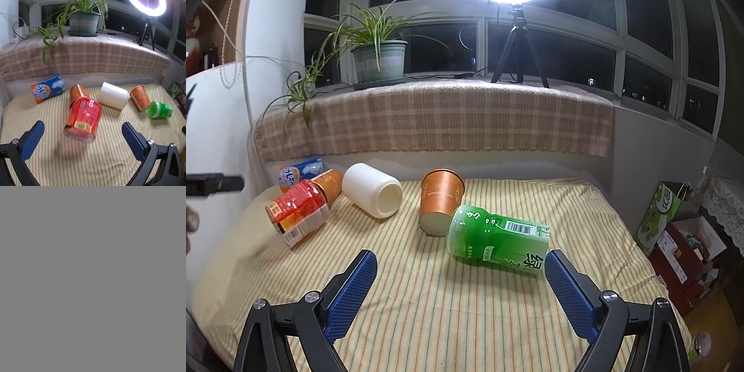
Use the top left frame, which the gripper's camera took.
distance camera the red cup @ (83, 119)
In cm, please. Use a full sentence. Measured from the camera, the red cup @ (83, 119) is 19.4 centimetres away.
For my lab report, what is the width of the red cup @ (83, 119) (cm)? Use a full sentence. The red cup @ (83, 119) measures 7.2 centimetres across.
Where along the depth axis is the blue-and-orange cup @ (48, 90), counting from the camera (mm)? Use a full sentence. Seen from the camera, the blue-and-orange cup @ (48, 90) lies at a depth of 302 millimetres.
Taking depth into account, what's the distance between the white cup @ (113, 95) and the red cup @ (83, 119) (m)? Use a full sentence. Measured in 3D, the distance from the white cup @ (113, 95) to the red cup @ (83, 119) is 0.143 metres.
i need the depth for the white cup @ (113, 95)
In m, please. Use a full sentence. The z-distance from the camera to the white cup @ (113, 95) is 0.284 metres.
